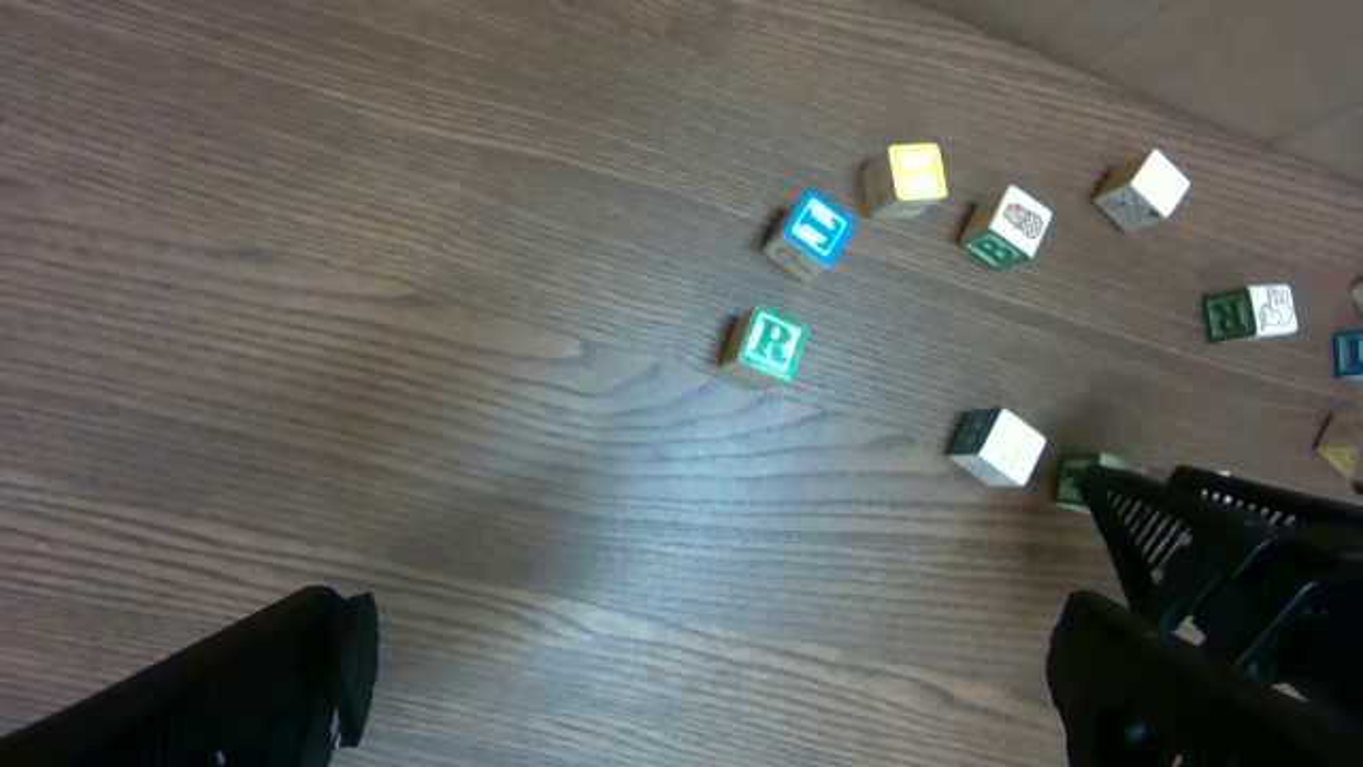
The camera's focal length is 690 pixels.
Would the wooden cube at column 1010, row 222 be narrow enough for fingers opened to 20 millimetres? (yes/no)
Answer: no
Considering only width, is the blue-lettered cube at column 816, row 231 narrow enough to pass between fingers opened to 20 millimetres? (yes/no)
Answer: no
